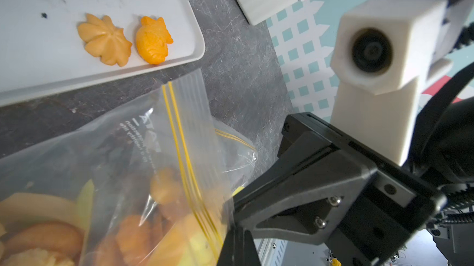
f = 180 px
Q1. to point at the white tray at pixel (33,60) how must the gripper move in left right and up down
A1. Left 14.7 cm; up 7.6 cm

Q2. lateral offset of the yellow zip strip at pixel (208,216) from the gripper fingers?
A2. Left 1.6 cm

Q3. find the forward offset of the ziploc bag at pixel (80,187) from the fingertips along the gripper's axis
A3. 4.7 cm

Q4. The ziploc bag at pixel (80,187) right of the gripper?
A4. No

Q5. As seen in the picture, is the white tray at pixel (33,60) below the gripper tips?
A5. No

